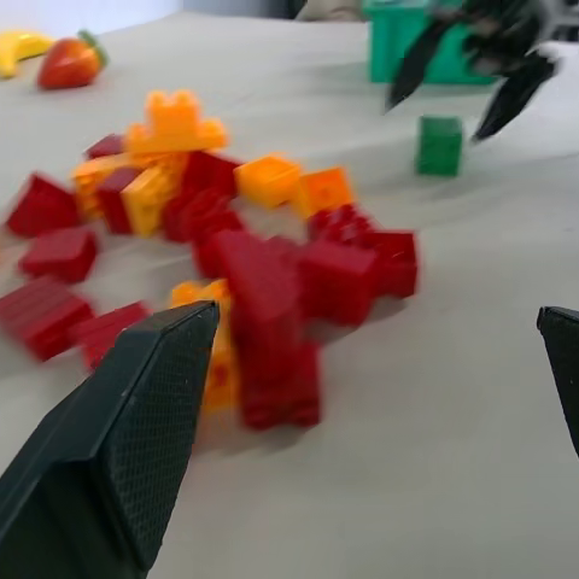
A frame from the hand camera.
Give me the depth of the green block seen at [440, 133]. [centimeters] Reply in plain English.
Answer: The green block seen at [440, 133] lies at roughly 33.2 cm from the camera.
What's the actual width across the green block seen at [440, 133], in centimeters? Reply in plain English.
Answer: The breadth of the green block seen at [440, 133] is about 3.1 cm.
